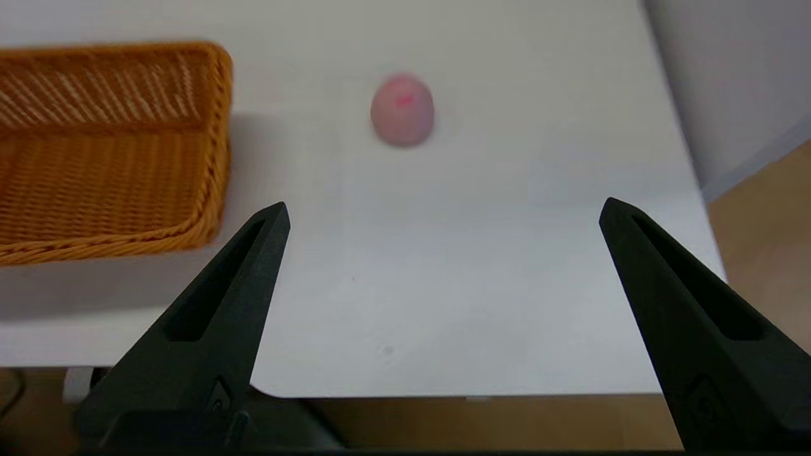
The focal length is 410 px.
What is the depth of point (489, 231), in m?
0.362
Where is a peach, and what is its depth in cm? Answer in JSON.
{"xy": [402, 111], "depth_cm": 36.0}
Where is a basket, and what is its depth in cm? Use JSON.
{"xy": [107, 152], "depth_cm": 38.5}
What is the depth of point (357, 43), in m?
0.443
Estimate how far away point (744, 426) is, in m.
0.069
